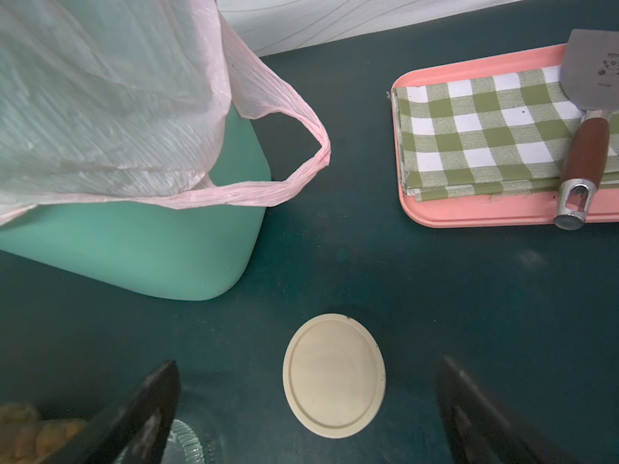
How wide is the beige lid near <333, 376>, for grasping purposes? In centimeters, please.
around 8.0 centimetres

